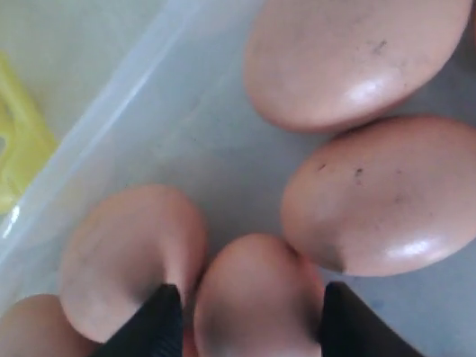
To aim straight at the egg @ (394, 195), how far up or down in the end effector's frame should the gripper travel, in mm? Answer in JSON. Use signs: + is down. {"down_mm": -36}
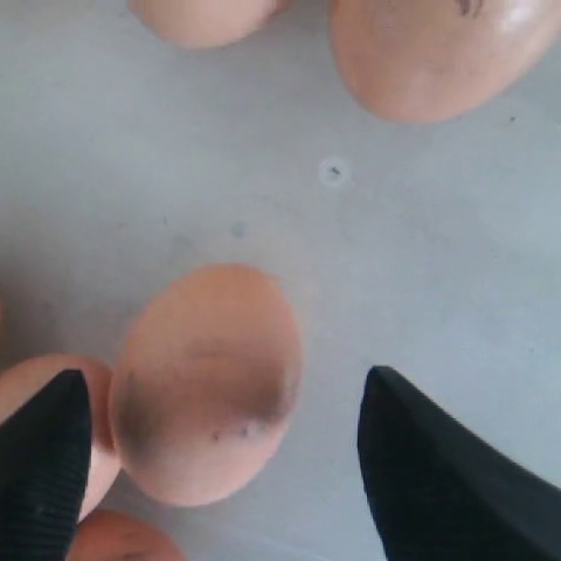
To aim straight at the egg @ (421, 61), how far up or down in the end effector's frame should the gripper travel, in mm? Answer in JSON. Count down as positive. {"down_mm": -69}
